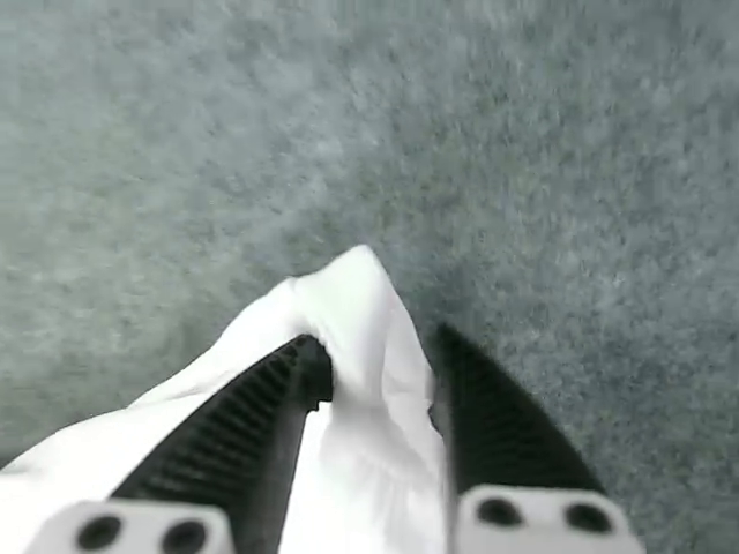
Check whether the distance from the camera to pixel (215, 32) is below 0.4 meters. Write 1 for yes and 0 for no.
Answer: 1
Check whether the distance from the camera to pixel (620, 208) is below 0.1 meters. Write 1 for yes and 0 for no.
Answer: 0
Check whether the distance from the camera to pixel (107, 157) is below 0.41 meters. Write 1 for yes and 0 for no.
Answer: 1
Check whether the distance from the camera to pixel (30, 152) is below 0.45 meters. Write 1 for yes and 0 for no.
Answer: 1
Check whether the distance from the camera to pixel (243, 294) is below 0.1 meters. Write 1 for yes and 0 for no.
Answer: 0
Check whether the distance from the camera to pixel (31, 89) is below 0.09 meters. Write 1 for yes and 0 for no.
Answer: 0
